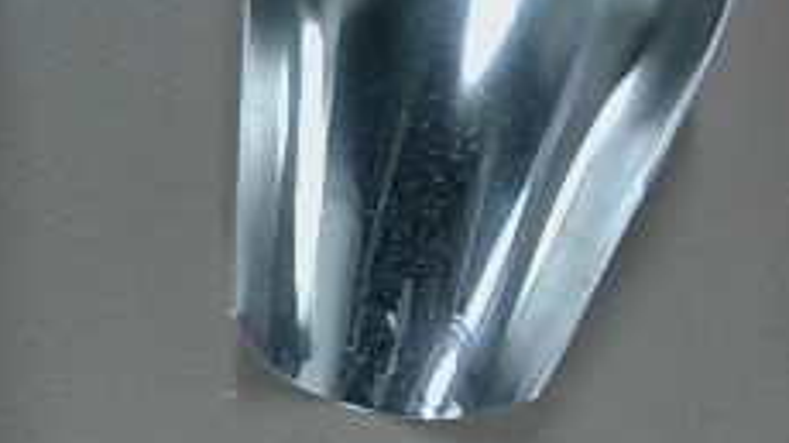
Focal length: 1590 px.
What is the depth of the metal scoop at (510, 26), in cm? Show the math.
True size ≈ 9.4 cm
Endpoints: (252, 3), (713, 45)
Apparent size = sqrt((713 - 252)^2 + (45 - 3)^2) = 463 px
Distance from the camera = focal length * true size / apparent size = 1590 * 9.4 / 463 = 32.3 cm
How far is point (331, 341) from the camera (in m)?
0.34
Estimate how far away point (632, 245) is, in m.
0.35
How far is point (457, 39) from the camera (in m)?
0.32
